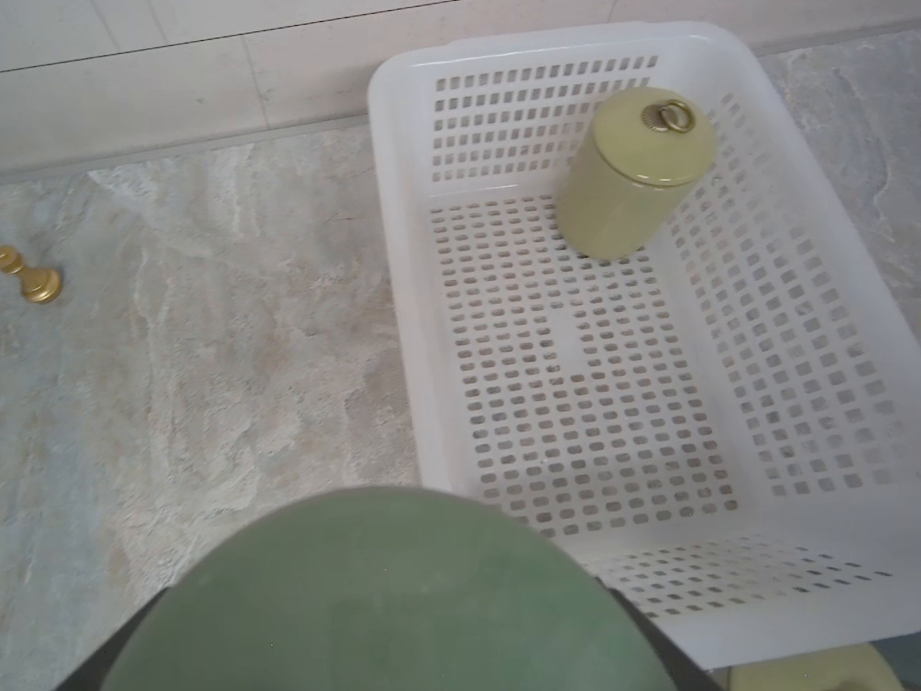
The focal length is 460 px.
Give your best guess for how wide the white basket near [687, 402] is. Roughly is fine.
Answer:
Approx. 265 mm
the green canister near [646, 152] how wide
Roughly is fine.
Answer:
Approx. 73 mm
Based on this photo, what's the distance between the green canister near [646, 152] and the white basket near [687, 402]? Roughly is fine.
Answer:
Approx. 166 mm
Range to the white basket near [687, 402]? Roughly is fine.
Answer:
Approx. 328 mm
